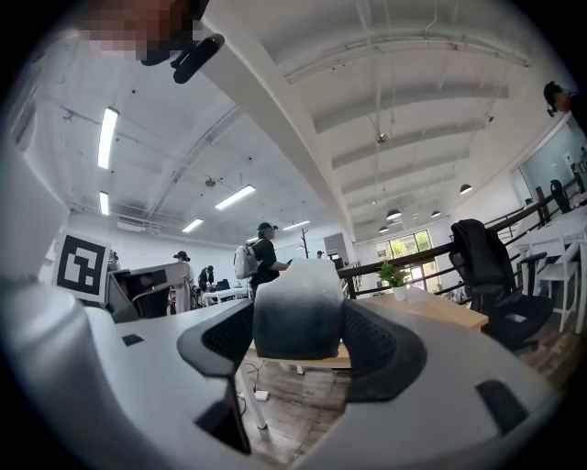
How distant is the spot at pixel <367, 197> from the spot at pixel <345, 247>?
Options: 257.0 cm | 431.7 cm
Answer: 257.0 cm
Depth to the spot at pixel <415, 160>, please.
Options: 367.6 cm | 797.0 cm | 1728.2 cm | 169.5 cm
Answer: 367.6 cm
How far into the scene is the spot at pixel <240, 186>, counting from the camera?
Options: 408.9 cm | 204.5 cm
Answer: 408.9 cm
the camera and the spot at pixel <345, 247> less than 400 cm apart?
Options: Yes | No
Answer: No
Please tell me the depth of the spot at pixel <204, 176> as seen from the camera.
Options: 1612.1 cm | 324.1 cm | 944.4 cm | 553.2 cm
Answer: 324.1 cm
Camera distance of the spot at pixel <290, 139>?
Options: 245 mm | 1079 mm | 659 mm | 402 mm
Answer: 1079 mm
